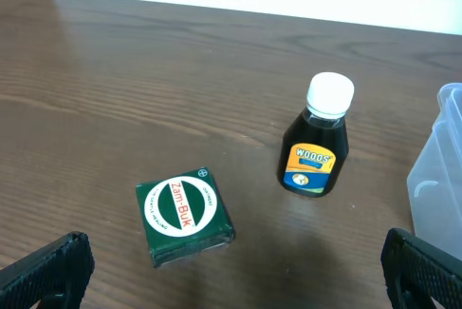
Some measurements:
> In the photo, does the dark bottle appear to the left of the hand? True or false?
False.
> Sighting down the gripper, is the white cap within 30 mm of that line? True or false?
False.
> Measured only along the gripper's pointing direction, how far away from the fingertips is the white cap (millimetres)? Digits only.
138
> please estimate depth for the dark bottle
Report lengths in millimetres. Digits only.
236
